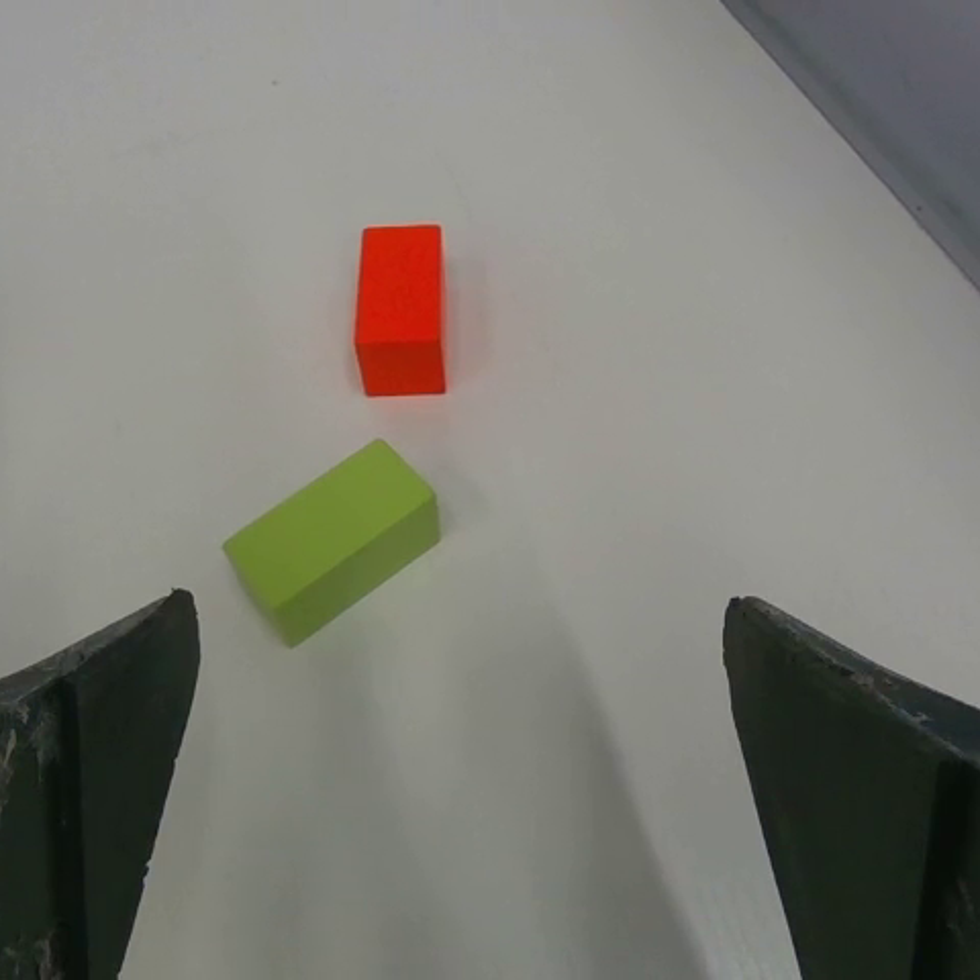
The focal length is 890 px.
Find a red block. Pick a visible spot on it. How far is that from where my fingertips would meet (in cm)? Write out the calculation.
Where the fingertips would meet: at (459, 618), depth ≈ 14.9 cm
Red block: at (401, 295), depth ≈ 26.3 cm
Forward = object depth − fingertip depth = 26.3 − 14.9 = 11.4 cm
Right of the fingertips ≈ -2.0 cm
Down from the fingertips ≈ -8.0 cm
Total distance = √(forward² + right² + down²) = √(11.4² + (-2.0)² + (-8.0)²) = 14.1 cm
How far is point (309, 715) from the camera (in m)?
0.217
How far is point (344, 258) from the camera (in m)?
0.310
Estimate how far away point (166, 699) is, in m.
0.133
